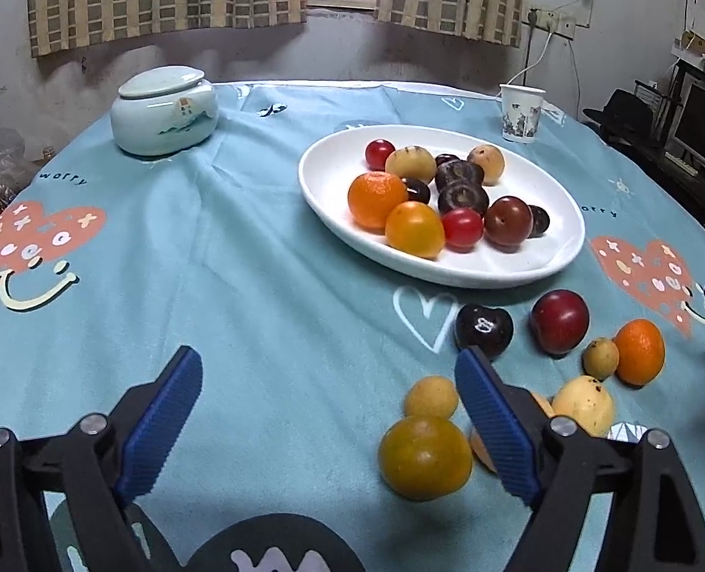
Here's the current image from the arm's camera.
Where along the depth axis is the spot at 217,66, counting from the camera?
90.9cm
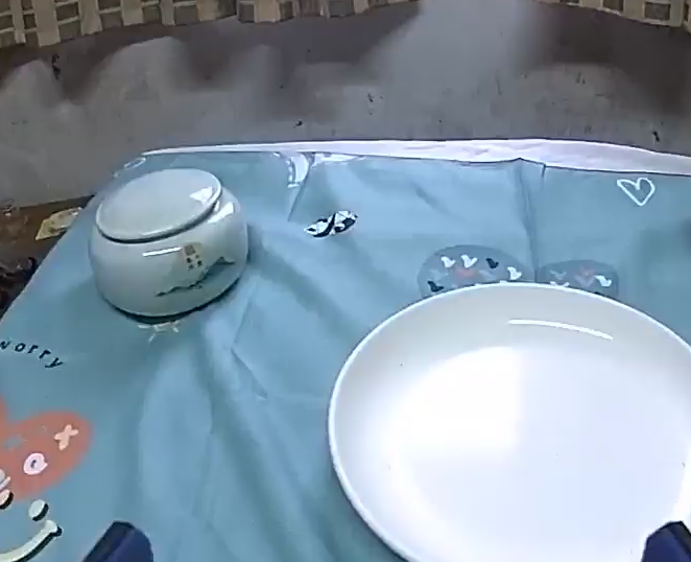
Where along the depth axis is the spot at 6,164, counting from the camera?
129.6cm
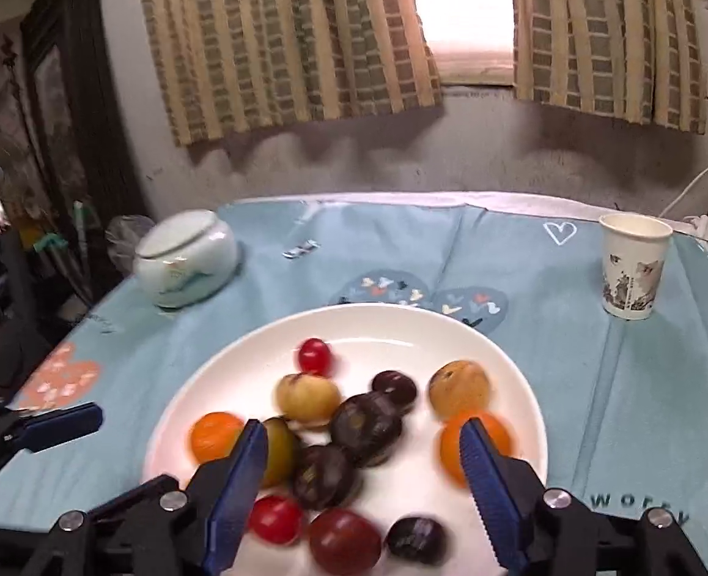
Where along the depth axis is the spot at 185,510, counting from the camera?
6.5cm
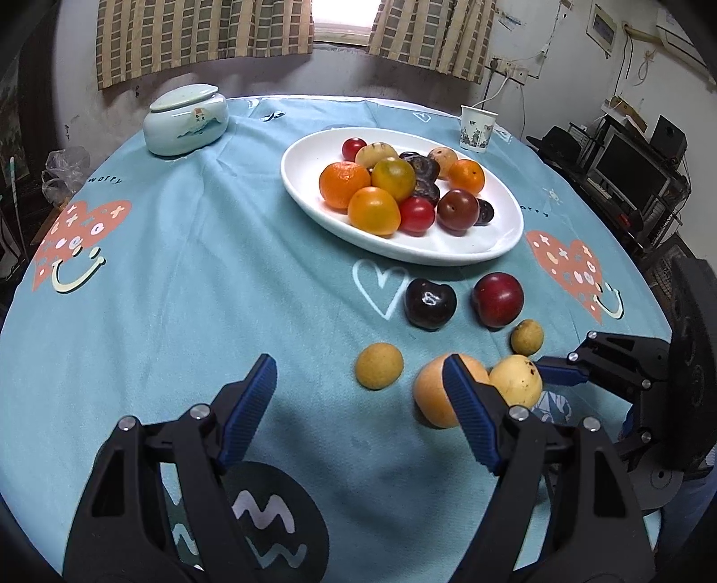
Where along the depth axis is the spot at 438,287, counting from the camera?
17.8cm
